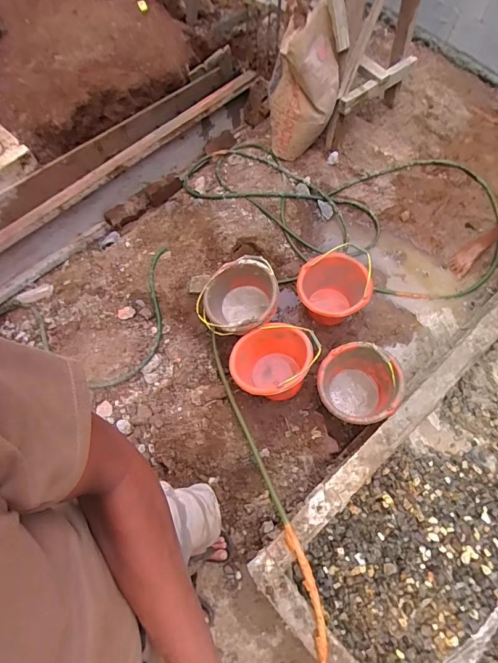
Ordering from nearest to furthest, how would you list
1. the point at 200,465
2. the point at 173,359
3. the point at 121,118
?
the point at 200,465 < the point at 173,359 < the point at 121,118

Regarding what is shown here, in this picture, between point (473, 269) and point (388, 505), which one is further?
point (473, 269)

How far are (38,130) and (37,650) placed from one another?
267.8 centimetres

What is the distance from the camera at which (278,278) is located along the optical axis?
1.788m

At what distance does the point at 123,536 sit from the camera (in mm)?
346

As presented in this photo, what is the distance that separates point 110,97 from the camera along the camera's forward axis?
2.085 metres

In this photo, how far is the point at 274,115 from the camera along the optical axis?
190.8 centimetres

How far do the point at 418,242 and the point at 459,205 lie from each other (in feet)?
1.134

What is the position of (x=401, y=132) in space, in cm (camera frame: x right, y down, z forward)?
(88.5, -115.7, 215.2)

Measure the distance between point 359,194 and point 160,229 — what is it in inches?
42.13

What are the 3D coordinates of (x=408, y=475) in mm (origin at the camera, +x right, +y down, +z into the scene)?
(513, 466, 1190)

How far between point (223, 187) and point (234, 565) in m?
1.782

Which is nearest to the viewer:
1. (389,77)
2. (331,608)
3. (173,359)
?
(331,608)

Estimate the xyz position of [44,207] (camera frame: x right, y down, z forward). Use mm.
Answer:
(-1044, -633, 1893)

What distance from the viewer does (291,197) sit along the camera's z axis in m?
1.932

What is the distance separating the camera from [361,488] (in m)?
1.203

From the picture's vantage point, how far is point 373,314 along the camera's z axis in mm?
1679

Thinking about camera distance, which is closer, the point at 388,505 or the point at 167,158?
the point at 388,505

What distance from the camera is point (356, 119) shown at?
2.250 metres

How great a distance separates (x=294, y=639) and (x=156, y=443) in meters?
0.772

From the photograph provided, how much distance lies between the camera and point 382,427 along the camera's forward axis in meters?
1.228

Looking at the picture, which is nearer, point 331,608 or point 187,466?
point 331,608

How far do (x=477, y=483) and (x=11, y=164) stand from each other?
2.700 meters
